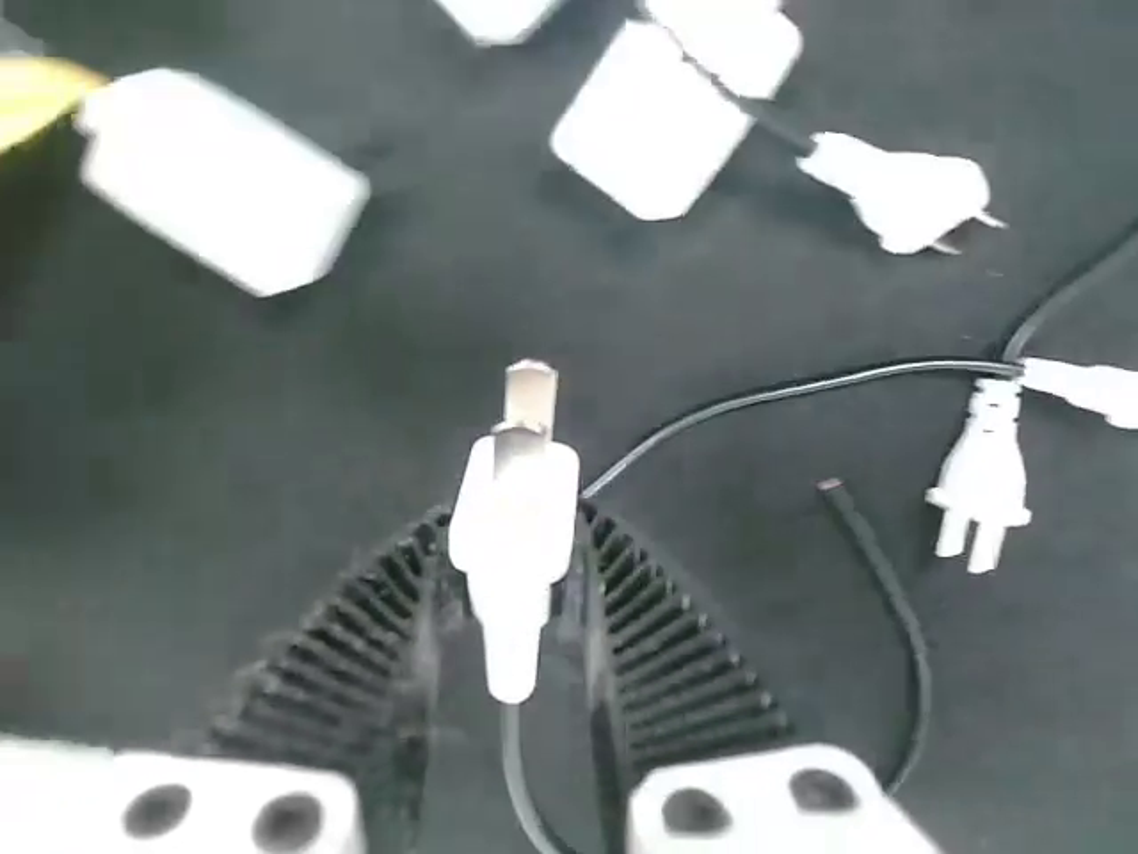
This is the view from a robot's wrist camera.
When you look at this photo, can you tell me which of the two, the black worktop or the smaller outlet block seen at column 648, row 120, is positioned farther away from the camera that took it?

The black worktop is more distant.

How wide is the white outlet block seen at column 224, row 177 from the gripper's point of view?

Close to 4 cm.

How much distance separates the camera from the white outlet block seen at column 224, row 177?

Depth: 18 cm.

